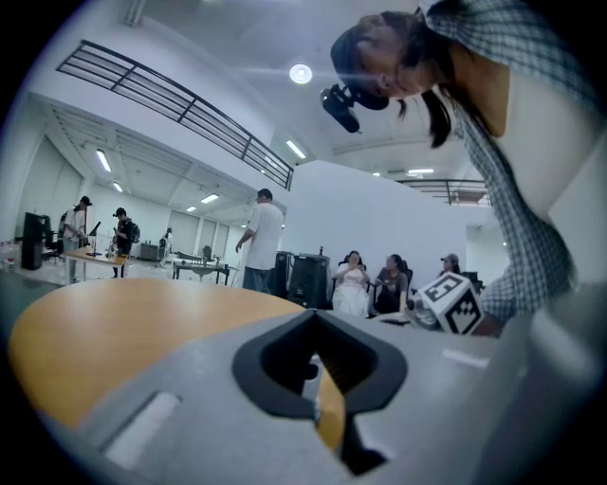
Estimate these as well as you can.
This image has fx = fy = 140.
Is the surface at [371, 164] or the surface at [297, 278] the nearer one? Return JSON.
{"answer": "surface at [297, 278]"}

How far does the camera sit from the surface at [289, 120] (metres)? Return JSON.
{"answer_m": 3.15}

depth check: the surface at [373, 199] beyond the surface at [211, 294]? Return JSON.
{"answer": true}

Compute the depth of the surface at [362, 151] in camera coordinates. Use metres. Return JSON.
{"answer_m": 4.52}

